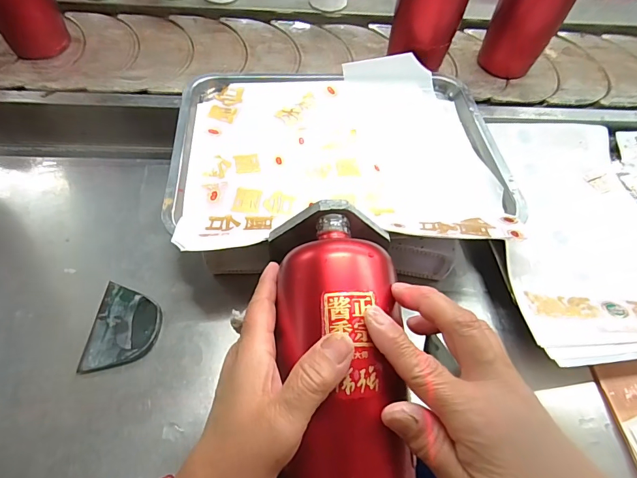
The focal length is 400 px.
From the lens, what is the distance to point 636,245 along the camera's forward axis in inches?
18.30

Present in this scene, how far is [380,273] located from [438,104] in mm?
326

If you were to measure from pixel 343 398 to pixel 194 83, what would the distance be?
40.9 centimetres

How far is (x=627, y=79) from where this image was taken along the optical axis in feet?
2.027

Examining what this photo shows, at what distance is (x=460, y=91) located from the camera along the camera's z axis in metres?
0.507

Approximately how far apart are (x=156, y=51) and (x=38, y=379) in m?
0.456

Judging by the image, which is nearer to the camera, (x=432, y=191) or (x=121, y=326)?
(x=121, y=326)

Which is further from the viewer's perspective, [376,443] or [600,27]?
[600,27]

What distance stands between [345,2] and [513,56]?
10.53 inches

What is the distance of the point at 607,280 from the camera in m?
0.426

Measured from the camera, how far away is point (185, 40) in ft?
1.929

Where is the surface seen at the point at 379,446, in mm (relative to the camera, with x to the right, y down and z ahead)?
(34, 116, 226)

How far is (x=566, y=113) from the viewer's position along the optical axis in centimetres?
54.2

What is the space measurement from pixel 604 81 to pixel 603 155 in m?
0.158

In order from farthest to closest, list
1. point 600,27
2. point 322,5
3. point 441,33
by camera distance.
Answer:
point 600,27, point 322,5, point 441,33

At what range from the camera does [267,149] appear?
0.442 m

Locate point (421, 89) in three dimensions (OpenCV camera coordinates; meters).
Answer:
(0.130, -0.190, 0.516)

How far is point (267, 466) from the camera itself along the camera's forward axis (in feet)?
0.643

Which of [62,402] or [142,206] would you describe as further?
[142,206]

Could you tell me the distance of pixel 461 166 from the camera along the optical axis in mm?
445

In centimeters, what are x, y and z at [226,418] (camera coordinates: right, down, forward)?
(-4.8, 9.4, 21.0)

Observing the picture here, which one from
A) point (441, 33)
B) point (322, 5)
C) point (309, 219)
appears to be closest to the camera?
point (309, 219)

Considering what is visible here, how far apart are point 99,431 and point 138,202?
24.6 cm
